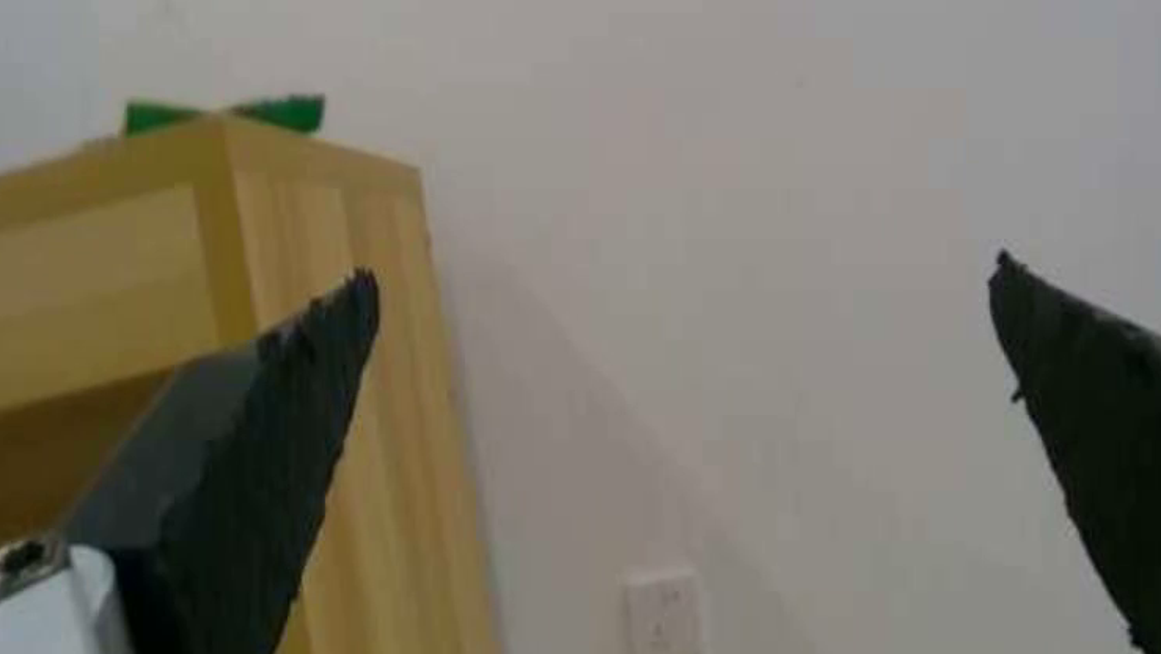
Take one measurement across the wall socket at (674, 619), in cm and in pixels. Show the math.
Physical span ~ 8.3 cm
Edge pixels: (629, 624), (699, 617)
Span in pixels = sqrt((699 - 629)**2 + (624 - 617)**2) = 70 px
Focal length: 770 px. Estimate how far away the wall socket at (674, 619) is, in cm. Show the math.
Distance from the camera = focal length * physical span / span in pixels = 770 * 8.3 / 70 = 91.3 cm
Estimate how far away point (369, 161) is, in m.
0.668
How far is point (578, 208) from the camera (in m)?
0.885
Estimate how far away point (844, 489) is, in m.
0.895
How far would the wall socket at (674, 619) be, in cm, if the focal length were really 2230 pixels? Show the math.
Distance from the camera = focal length * physical span / span in pixels = 2230 * 8.3 / 70 = 264.4 cm
